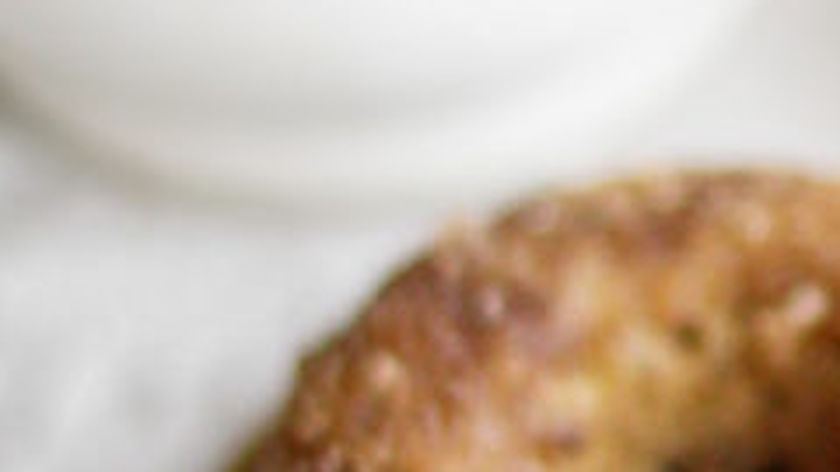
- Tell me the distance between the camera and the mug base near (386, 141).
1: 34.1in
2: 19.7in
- 2
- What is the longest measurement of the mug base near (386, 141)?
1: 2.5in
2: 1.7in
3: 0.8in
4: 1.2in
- 1
